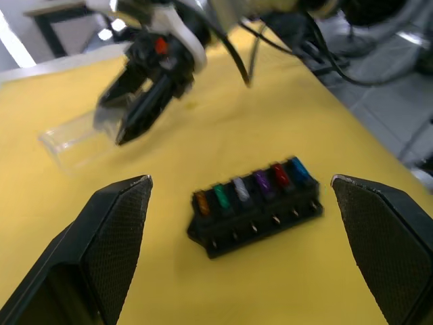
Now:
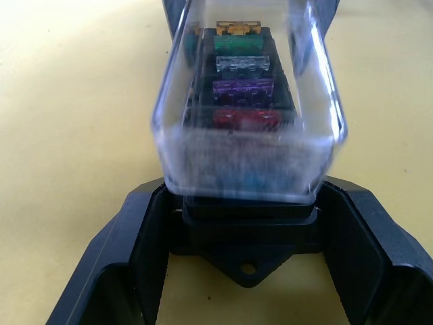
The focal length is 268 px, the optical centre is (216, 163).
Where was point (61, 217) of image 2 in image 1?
out of view
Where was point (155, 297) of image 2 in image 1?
on the gripper
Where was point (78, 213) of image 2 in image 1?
out of view
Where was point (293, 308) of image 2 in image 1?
out of view
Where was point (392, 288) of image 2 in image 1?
on the gripper
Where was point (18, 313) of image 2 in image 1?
out of view
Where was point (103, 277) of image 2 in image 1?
on the gripper
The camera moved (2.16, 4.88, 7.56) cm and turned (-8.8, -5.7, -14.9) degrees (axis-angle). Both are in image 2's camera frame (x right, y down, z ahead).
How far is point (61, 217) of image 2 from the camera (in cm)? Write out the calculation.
In image 1: out of view, so can't triangulate
Estimated depth ≈ 10.5 cm
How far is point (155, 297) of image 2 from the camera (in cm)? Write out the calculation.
In image 1: it moves with the camera, so can't triangulate
Estimated depth ≈ 7.0 cm
